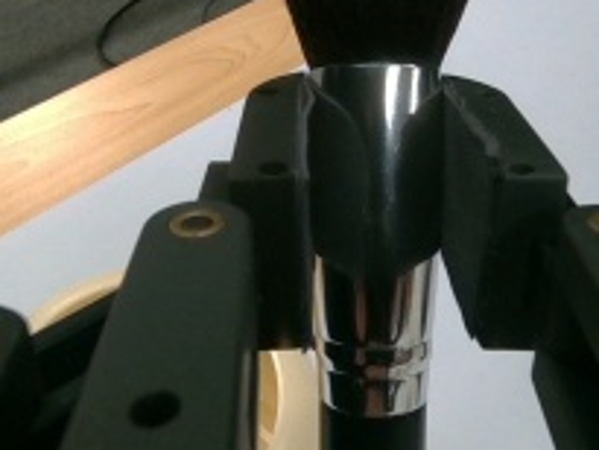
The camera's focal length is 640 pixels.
Question: From this vantage point, how far off is point <463, 138>?
Answer: It's about 95 mm away.

Question: Where along the depth axis is point <390, 229>, counting from the camera?
Answer: Maybe 100 mm.

Question: Find the depth of point <115, 77>.
Answer: Its depth is about 444 mm.

Question: Say the depth of point <7, 369>.
Answer: It's 62 mm away.

Question: Estimate how far from the lens point <597, 314> is.
Answer: Its depth is about 67 mm.

Question: Report the point-to-point distance between point <553, 293> and point <36, 279>.
Answer: Roughly 289 mm in a straight line.

Question: How far into the scene is point <553, 293>, counting from the camera?
Answer: Around 80 mm.

